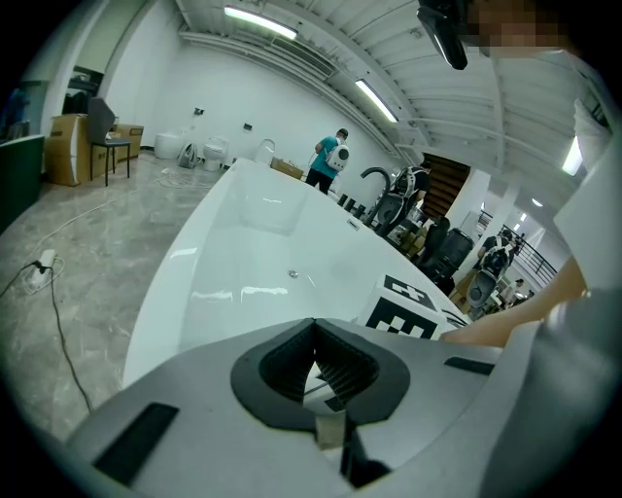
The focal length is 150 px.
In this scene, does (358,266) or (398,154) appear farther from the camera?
(398,154)

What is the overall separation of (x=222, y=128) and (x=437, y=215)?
6.238 metres

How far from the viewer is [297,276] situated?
2.875 ft

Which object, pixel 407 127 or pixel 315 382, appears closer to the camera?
pixel 315 382

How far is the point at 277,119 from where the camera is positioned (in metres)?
2.518

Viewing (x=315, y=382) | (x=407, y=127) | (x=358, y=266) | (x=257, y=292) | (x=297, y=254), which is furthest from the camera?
(x=407, y=127)

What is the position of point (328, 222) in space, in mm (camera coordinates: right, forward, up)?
(107, 978, 176)

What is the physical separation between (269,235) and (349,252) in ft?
2.103

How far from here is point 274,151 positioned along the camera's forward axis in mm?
2894

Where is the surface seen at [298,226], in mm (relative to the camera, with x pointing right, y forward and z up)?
(-114, 1251, 191)

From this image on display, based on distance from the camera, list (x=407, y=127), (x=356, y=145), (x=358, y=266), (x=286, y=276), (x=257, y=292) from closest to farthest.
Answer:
(x=257, y=292) → (x=358, y=266) → (x=286, y=276) → (x=407, y=127) → (x=356, y=145)

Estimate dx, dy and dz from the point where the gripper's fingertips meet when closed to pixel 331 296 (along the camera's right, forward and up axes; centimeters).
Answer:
(10.0, 67.0, -21.0)

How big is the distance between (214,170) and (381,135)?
4.094 meters

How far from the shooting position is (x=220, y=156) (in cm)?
219.1

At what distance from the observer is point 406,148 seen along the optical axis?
10.452 feet

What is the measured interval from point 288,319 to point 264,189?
955 mm

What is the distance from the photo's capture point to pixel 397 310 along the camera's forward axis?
0.099m

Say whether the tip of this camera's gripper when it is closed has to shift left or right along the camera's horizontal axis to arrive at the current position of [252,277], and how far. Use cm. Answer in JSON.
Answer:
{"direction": "left", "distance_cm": 30.6}

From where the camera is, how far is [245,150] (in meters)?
2.674

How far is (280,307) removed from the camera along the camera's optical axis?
0.630 m

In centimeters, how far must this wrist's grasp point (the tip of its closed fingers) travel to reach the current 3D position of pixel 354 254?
67.6

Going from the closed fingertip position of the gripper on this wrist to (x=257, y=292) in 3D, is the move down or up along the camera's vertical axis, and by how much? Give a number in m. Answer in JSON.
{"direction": "down", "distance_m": 0.149}

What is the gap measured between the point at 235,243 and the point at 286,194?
0.601 metres

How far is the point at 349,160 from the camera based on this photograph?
3646 millimetres

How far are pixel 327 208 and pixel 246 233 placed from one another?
599mm

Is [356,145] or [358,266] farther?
[356,145]

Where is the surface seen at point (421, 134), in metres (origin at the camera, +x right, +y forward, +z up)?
(2.323, 2.225, 2.422)
